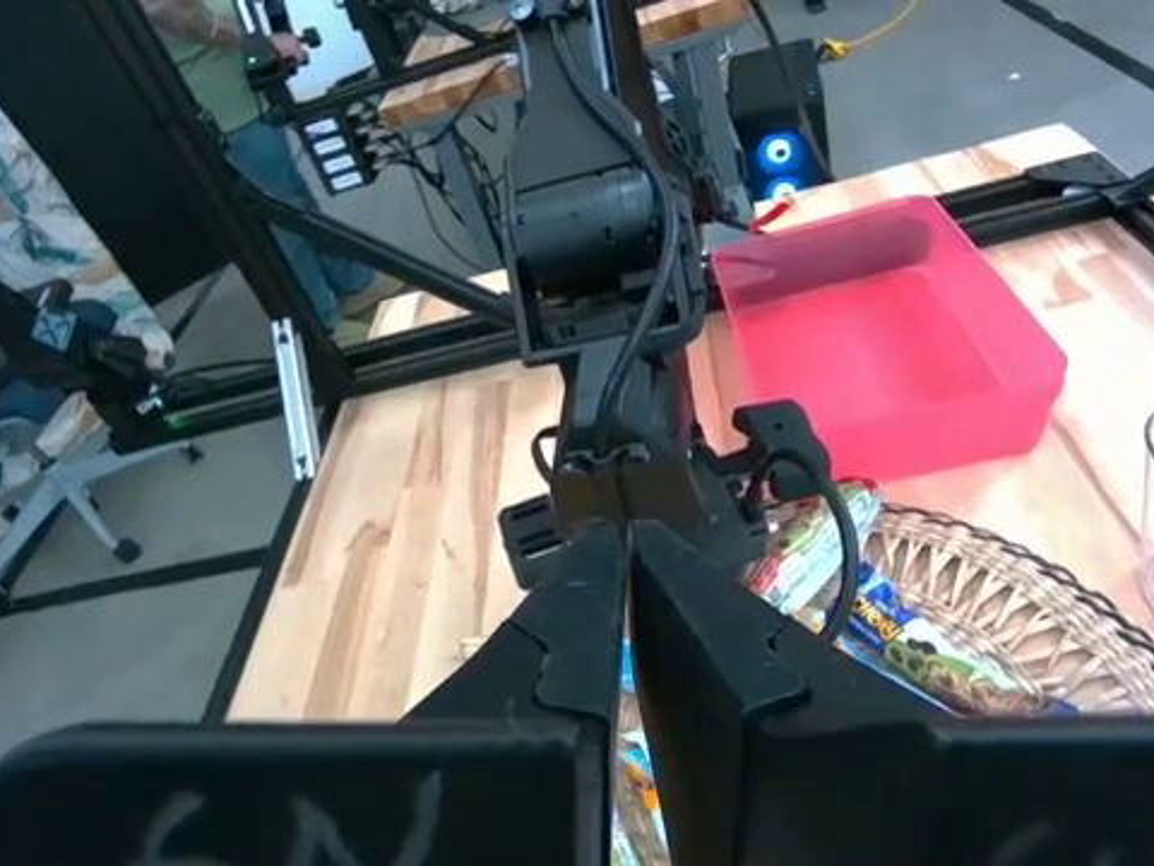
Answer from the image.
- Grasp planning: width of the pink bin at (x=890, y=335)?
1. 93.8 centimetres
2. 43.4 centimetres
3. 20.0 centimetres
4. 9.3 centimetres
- 3. 20.0 centimetres
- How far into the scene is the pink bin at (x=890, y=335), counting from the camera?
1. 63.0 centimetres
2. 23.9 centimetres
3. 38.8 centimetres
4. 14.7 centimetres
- 1. 63.0 centimetres
